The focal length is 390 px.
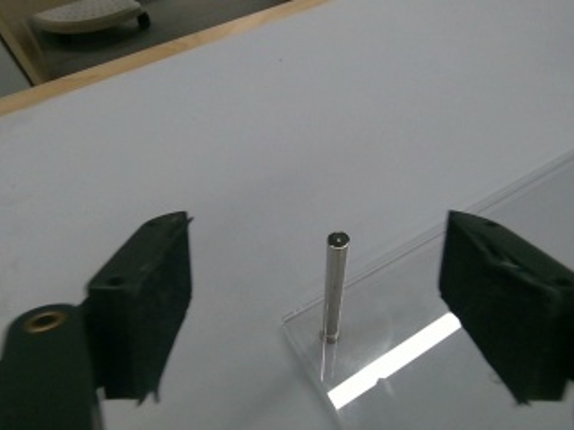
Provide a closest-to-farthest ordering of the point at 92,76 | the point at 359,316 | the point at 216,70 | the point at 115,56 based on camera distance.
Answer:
the point at 359,316, the point at 216,70, the point at 92,76, the point at 115,56

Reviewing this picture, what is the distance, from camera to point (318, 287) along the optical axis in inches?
6.88

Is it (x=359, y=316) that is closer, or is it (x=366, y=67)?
(x=359, y=316)

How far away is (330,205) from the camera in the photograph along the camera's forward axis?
0.667 ft

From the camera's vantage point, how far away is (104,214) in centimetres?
20.8

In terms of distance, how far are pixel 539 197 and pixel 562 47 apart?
15.2 centimetres

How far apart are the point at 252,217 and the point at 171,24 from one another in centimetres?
167.4

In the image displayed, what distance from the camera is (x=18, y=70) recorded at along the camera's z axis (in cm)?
109.4

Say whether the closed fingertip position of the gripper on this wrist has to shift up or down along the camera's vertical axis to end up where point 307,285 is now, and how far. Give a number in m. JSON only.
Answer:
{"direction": "down", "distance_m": 0.024}

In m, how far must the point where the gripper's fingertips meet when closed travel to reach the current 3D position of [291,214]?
0.09

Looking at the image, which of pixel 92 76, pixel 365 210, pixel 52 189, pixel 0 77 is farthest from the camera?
pixel 0 77

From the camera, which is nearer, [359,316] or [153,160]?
[359,316]

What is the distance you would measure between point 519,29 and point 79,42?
172.3 cm

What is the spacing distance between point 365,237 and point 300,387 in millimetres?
76

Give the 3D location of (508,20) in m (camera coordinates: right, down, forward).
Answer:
(0.172, -0.152, 0.306)

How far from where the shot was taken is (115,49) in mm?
1504

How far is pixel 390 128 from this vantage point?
0.24 metres

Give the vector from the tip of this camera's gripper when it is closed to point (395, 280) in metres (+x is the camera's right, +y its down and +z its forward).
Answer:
(0.042, 0.022, 0.061)

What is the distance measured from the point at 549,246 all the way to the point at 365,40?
200mm

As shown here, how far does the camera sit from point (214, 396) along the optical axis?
0.15 m

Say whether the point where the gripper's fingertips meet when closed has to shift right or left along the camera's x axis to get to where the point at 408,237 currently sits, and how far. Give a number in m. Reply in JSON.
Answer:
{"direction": "right", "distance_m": 0.052}

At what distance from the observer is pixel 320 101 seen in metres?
0.26

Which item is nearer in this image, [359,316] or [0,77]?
[359,316]

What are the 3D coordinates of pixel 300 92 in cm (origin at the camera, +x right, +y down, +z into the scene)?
(0.9, -8.4, 26.5)

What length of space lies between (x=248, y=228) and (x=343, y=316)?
2.54 inches

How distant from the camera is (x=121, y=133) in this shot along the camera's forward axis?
250mm

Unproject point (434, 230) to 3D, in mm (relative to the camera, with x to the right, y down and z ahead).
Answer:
(71, 7, 190)
